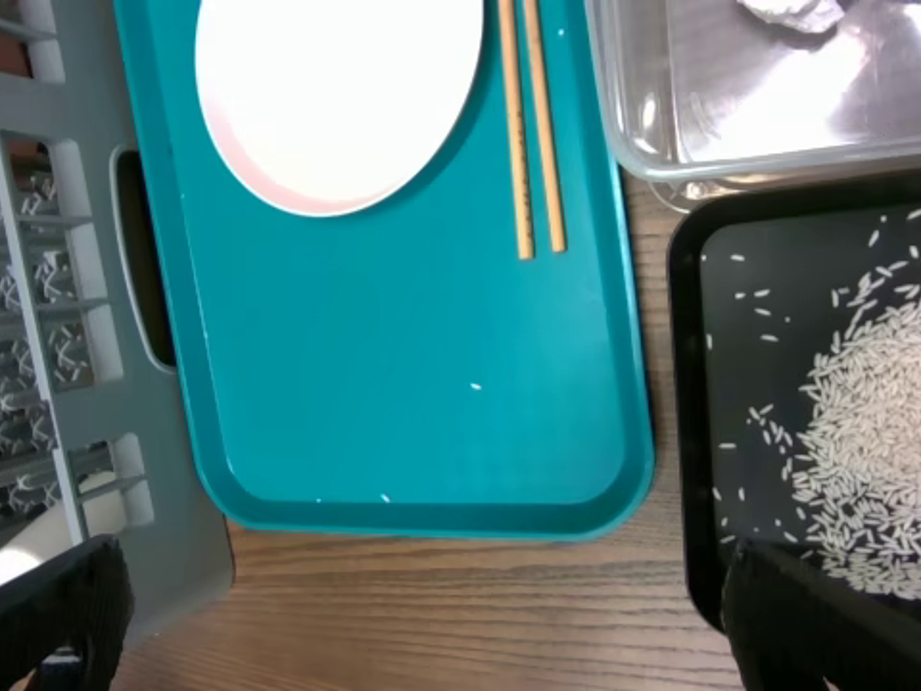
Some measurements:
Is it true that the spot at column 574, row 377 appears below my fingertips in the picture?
No

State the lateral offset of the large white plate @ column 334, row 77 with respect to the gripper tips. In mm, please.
Left by 53 mm

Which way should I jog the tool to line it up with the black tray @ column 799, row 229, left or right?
Right

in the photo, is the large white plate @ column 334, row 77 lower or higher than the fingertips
Higher

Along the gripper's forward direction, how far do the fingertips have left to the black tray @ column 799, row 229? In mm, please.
~189 mm

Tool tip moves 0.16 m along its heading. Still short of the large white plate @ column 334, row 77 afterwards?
Yes

